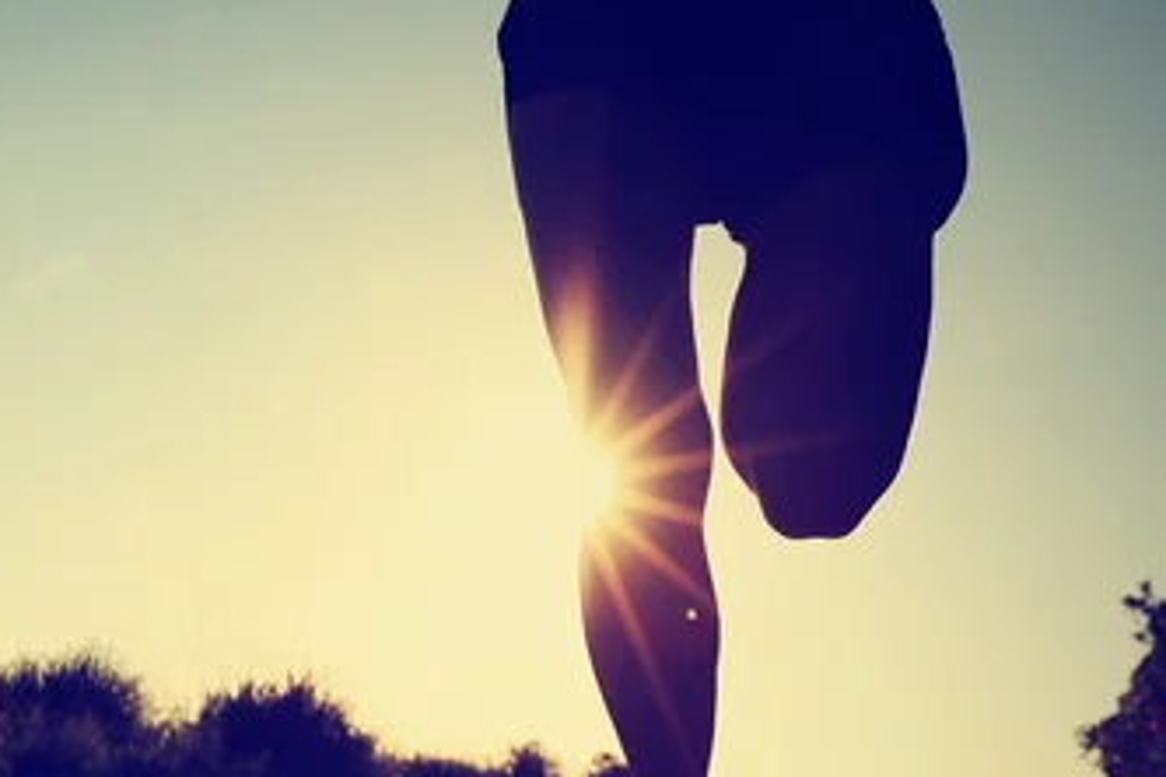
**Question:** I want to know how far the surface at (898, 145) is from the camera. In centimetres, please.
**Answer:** Approximately 236.5 centimetres

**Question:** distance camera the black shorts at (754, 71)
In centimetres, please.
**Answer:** Approximately 236.9 centimetres

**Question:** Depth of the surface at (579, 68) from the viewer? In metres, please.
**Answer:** Approximately 2.391 metres

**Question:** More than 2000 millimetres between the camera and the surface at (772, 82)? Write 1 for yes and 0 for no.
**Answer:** 1

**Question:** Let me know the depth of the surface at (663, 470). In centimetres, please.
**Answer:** Approximately 239.8 centimetres

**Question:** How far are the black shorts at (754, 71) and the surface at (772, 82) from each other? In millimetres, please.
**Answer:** Approximately 19 millimetres

